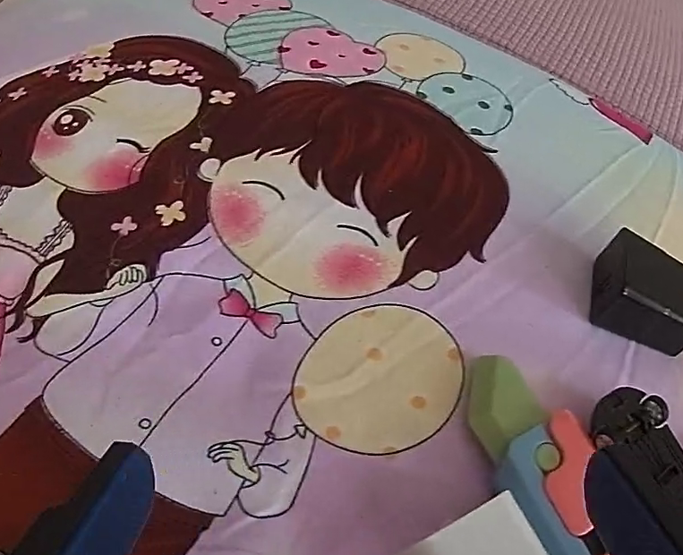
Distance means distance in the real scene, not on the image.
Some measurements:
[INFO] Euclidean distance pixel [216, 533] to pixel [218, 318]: 3.3 inches.
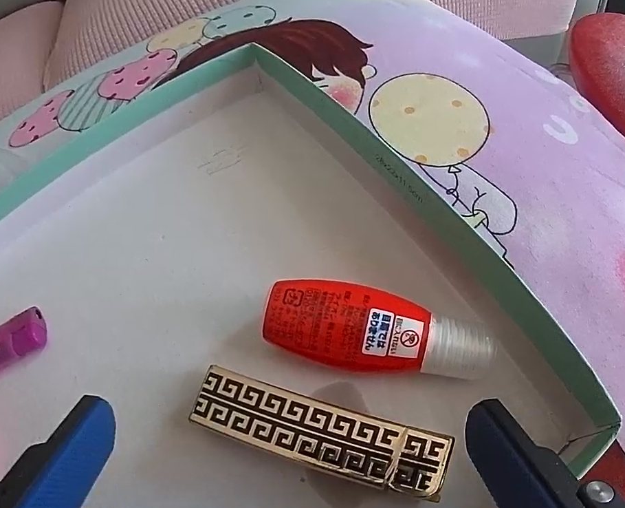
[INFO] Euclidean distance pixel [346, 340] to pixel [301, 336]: 0.6 inches.
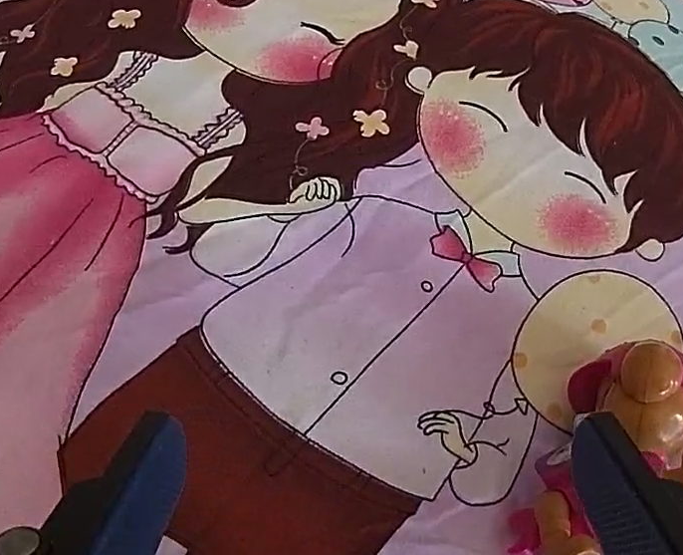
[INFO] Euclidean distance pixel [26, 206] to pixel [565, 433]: 7.3 inches.
